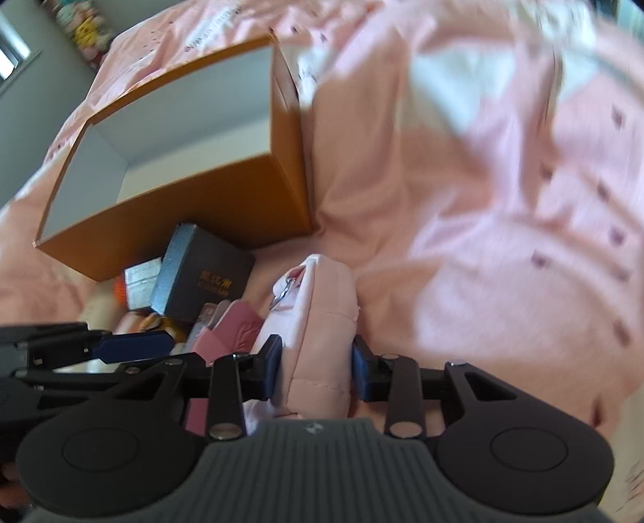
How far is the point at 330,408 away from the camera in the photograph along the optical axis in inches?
4.10

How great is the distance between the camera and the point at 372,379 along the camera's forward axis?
9.3cm

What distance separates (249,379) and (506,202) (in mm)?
202

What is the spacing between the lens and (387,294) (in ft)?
0.64

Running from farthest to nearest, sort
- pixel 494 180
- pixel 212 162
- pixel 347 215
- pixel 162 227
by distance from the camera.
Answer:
1. pixel 212 162
2. pixel 347 215
3. pixel 162 227
4. pixel 494 180

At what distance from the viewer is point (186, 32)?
0.56m

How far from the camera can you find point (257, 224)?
0.834 ft

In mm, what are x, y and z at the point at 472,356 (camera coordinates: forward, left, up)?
(114, -64, -40)

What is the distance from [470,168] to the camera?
23.2 centimetres

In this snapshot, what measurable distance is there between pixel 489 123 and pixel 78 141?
48.1cm

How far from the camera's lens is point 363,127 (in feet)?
0.97

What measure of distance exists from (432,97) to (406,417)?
0.27 m

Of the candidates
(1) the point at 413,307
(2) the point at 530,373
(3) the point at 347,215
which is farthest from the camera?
(3) the point at 347,215

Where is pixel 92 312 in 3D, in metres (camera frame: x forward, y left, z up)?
(0.283, 0.268, -0.058)

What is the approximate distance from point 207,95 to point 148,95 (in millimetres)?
83

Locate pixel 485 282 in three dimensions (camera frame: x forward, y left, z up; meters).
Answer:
(0.142, -0.084, -0.010)

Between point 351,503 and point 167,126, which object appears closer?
point 351,503

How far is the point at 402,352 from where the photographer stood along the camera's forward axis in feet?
0.47

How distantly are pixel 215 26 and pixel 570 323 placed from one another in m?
0.80

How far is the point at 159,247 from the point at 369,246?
19.8 cm

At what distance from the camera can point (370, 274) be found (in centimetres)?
22.2

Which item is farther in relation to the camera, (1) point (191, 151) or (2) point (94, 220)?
(1) point (191, 151)

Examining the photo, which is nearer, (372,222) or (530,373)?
(530,373)
